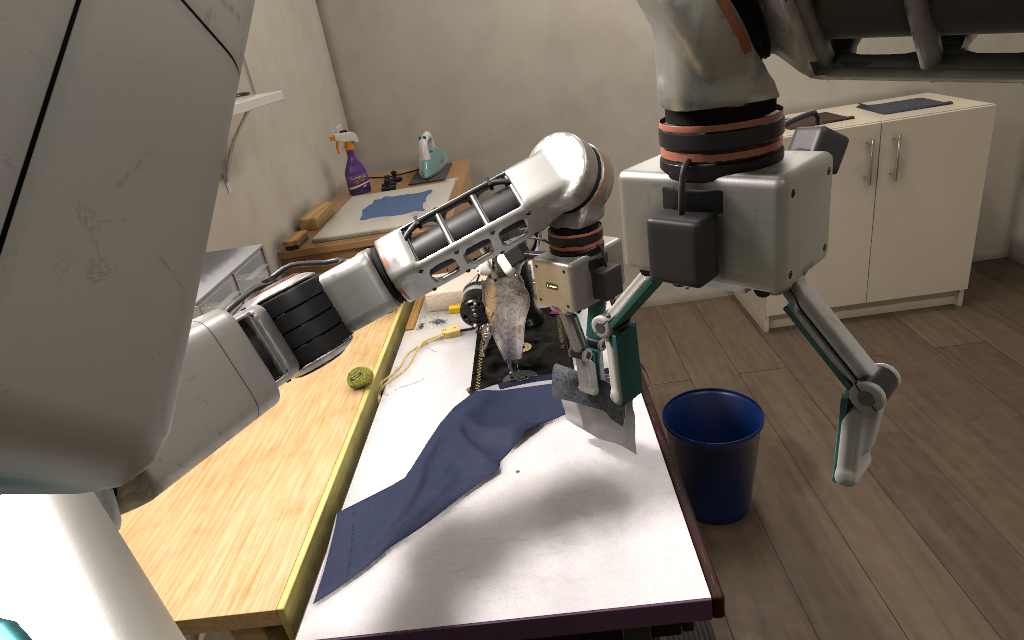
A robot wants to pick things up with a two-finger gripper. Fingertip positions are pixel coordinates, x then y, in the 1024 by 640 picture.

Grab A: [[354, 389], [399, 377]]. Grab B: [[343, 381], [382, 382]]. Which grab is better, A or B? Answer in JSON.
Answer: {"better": "B", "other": "finger_hits_object"}

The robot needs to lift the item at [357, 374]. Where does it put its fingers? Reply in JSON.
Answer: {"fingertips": [[342, 389], [379, 377]]}

